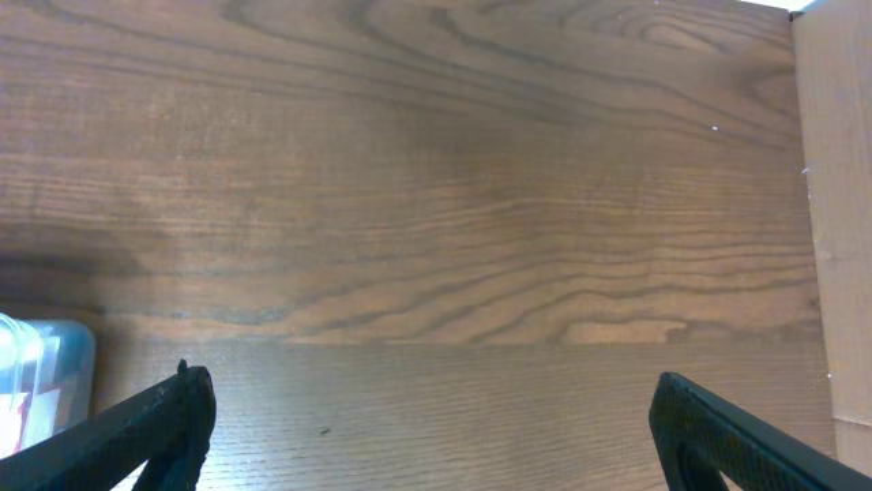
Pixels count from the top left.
The along-axis distance from the fingertips to the container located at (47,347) works out to 124 millimetres.
Relative to the gripper, the container is on the left.
